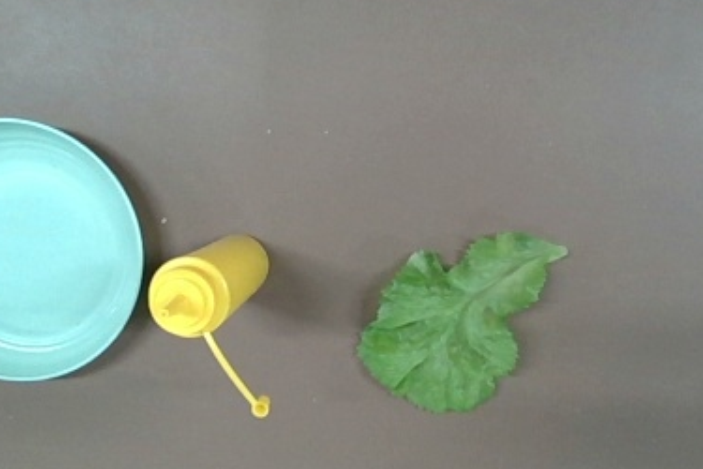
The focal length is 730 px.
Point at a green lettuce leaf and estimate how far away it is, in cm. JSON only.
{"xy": [441, 344], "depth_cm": 54.8}
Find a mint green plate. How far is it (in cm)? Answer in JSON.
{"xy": [12, 224], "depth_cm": 55.4}
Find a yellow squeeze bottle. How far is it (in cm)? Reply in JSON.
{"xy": [199, 287], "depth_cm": 40.6}
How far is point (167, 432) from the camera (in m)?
0.579
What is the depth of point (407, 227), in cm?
54.9
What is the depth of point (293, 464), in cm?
57.9
